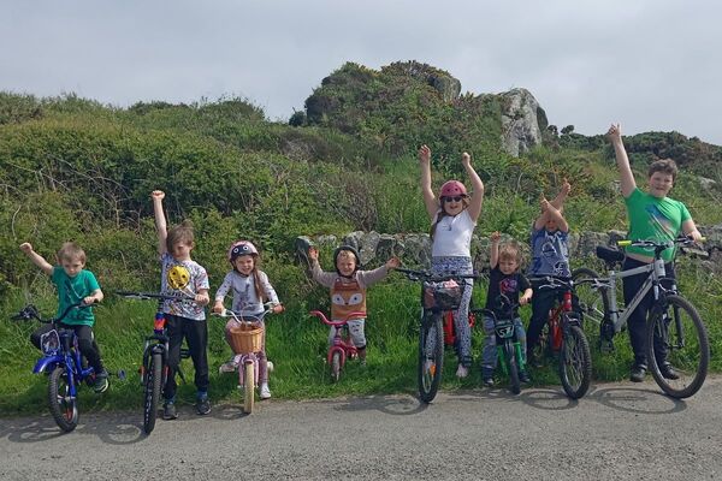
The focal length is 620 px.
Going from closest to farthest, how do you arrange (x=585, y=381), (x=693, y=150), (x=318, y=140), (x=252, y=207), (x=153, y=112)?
(x=585, y=381)
(x=252, y=207)
(x=318, y=140)
(x=153, y=112)
(x=693, y=150)

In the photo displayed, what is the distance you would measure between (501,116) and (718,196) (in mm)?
6665

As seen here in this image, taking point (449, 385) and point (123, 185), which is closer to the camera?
point (449, 385)

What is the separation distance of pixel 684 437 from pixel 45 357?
5019mm

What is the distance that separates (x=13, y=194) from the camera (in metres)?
9.17

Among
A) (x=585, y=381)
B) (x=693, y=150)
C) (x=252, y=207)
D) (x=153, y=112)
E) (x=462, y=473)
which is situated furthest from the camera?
(x=693, y=150)

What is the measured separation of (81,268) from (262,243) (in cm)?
283

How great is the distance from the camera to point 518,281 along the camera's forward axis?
237 inches

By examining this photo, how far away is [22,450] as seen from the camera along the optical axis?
4.66m

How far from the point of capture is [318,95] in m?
20.5

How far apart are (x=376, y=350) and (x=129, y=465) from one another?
9.61 feet

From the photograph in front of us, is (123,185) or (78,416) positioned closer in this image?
(78,416)

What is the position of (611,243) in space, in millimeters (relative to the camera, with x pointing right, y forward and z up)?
(3230, 8016, -39)

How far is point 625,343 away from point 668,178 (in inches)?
68.8

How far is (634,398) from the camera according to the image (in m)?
5.44

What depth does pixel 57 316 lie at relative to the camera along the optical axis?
5492 millimetres

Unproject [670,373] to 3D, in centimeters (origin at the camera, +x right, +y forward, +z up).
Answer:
(278, 559, -119)

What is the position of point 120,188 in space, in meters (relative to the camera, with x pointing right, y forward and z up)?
(-3.74, 9.70, 0.82)

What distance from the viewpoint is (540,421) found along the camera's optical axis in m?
4.95

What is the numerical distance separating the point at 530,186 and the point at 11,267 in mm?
8429

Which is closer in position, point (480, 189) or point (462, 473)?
point (462, 473)

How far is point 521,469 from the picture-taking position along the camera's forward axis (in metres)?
4.08

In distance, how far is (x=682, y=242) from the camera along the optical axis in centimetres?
563
